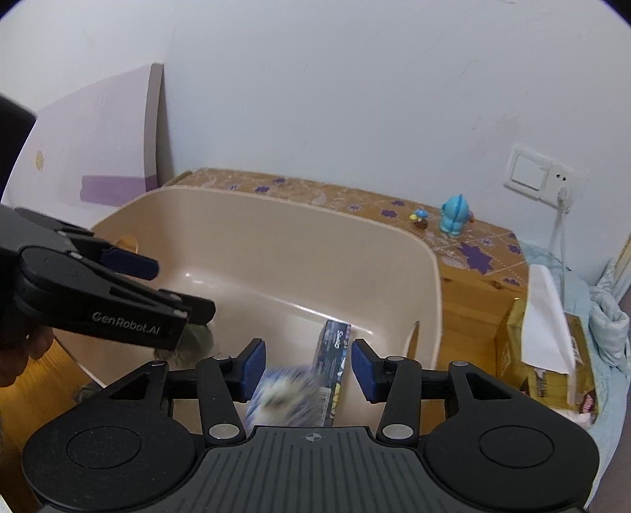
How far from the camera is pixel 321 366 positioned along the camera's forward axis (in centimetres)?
24.2

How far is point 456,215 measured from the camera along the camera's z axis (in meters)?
0.441

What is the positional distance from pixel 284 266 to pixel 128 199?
2.037ft

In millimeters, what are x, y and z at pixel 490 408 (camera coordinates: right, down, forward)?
(44, 33, 59)

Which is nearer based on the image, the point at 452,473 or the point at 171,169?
the point at 452,473

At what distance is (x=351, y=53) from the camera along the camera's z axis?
41.7cm

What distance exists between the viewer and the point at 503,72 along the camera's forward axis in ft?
1.119

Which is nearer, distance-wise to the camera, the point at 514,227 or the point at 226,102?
the point at 514,227

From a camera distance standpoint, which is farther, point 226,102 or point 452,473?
point 226,102

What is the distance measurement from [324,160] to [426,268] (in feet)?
1.424

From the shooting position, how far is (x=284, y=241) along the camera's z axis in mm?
283

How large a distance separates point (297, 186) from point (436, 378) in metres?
0.542

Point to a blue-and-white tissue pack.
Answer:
(284, 399)

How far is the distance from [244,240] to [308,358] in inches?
5.35

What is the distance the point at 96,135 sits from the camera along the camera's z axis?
60.5 cm

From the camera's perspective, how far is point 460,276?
1.253 feet

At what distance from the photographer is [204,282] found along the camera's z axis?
0.343 m

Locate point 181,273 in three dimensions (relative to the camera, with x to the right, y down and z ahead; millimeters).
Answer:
(-168, -5, 347)
